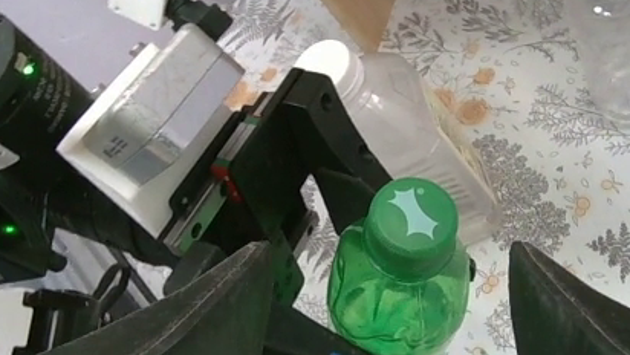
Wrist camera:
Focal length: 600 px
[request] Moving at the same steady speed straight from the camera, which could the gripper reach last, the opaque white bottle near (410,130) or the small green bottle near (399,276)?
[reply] the opaque white bottle
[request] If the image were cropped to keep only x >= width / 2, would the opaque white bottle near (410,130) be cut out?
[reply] no
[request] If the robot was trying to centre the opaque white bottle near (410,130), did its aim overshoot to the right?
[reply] no
